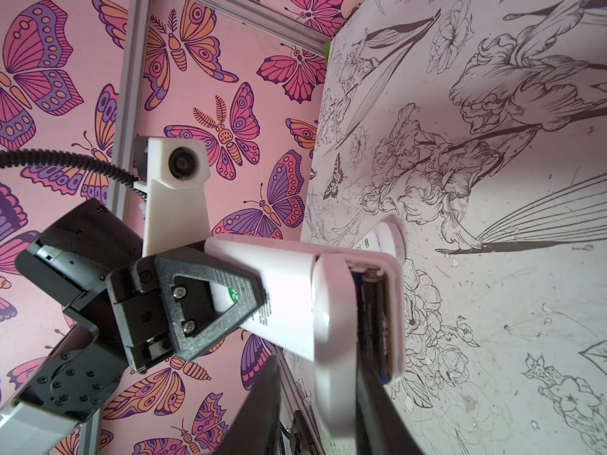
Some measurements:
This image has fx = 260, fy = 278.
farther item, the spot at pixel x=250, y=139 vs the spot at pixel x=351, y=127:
spot at pixel x=250, y=139
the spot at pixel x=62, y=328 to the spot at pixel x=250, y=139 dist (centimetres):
54.2
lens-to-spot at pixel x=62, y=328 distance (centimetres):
55.5
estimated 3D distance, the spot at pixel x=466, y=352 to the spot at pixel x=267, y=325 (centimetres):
17.5
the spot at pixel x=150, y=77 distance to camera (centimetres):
54.1
